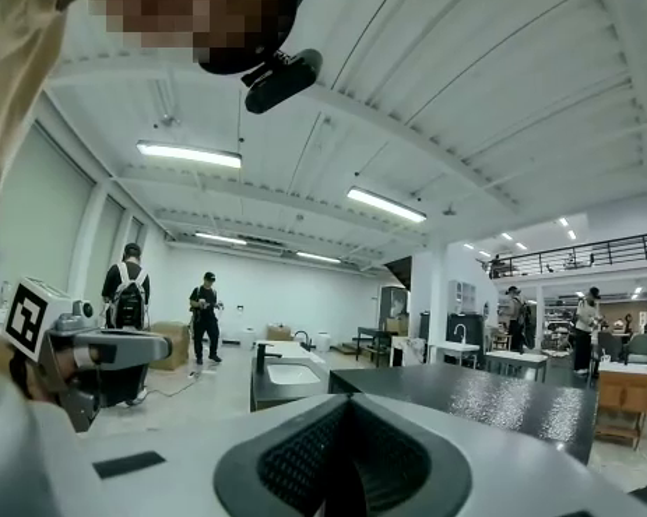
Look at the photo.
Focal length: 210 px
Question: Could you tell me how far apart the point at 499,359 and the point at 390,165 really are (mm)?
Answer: about 2880 mm

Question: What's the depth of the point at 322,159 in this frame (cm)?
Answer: about 255.2 cm

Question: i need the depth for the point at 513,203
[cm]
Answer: about 237.1 cm

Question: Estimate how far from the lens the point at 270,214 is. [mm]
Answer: about 4300 mm

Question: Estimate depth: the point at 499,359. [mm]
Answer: about 1945 mm

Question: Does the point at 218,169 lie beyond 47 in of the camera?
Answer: yes

